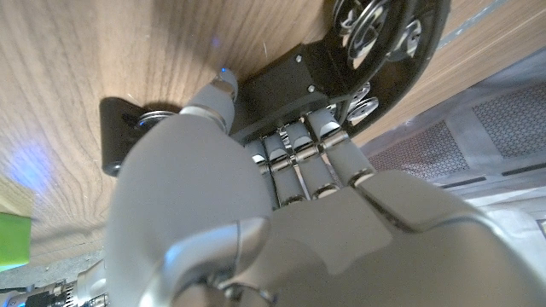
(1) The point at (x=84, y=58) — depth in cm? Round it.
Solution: 10
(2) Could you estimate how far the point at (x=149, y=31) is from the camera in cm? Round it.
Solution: 10
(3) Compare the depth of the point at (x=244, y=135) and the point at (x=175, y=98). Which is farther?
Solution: point at (x=175, y=98)
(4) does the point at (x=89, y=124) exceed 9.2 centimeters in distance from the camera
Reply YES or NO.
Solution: YES
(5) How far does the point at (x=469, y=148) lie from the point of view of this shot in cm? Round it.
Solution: 34
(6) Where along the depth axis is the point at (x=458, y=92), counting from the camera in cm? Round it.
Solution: 37
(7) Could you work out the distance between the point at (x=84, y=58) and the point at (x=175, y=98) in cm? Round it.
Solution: 5
